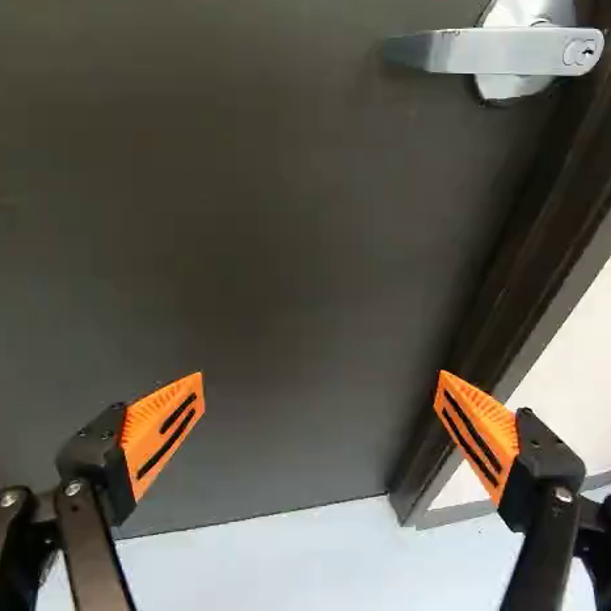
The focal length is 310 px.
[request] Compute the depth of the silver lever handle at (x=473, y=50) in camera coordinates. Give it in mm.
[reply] ~194 mm
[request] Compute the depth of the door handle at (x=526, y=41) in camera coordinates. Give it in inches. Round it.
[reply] ~8 in
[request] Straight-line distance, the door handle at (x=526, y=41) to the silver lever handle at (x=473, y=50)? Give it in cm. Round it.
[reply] ~3 cm
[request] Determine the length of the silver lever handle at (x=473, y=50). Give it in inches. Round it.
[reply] ~6 in
